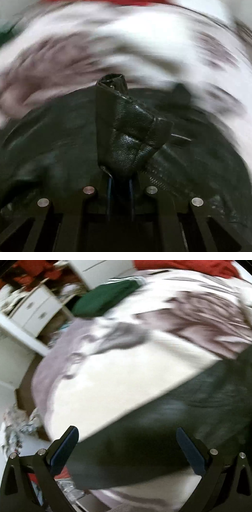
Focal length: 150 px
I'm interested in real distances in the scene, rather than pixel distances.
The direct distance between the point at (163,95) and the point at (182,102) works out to 45mm.
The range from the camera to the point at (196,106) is 318mm.
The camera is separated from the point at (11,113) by 272mm.
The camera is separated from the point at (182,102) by 312mm.
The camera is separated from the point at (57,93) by 315mm.
